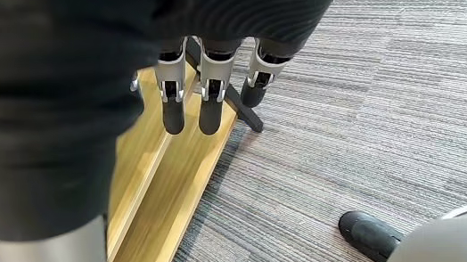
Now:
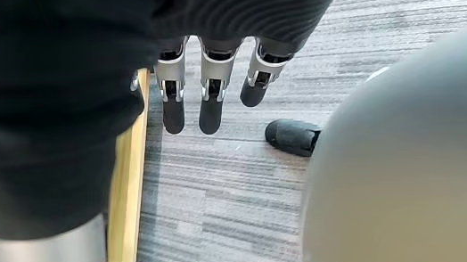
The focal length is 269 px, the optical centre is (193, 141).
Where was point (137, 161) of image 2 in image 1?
[194, 197]
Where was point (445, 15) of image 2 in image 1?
out of view
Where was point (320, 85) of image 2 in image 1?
[419, 193]
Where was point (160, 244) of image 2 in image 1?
out of view
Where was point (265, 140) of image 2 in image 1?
[336, 227]
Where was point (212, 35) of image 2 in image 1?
on the gripper
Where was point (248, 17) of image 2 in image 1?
on the gripper
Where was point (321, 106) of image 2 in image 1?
[414, 216]
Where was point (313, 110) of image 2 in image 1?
[403, 217]
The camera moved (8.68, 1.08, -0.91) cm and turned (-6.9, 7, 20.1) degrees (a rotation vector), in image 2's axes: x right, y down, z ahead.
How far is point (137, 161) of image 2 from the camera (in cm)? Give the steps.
In image 1: (194, 197)
Lens distortion: small
Corrected for the turn = (194, 197) rotated by (6.9, -7, -20.1) degrees = (175, 167)
Parallax in x = 175 - 137 = 38 px
Pixels from centre = 175 - 193 = -18 px
Depth = (focal length × move right - pixels from centre × move ahead) / parallax = (269 × 8.68 - (-18) × (-0.91)) / 38 = (2334.92 - 16.38) / 38 = 2318.54 / 38 = 61.0 cm
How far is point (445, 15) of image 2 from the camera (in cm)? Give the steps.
In image 1: out of view, so can't triangulate
Depth ≈ 43.5 cm
